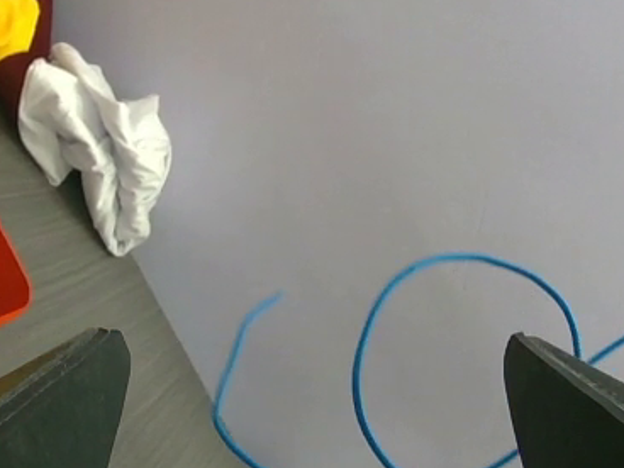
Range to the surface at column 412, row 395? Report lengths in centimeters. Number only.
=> 76.0
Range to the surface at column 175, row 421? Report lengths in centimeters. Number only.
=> 66.0
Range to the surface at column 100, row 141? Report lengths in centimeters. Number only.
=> 63.9
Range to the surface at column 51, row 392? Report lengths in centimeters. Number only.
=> 10.7
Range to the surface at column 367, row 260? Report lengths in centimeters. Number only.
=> 74.9
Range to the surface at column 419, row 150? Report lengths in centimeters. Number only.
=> 72.2
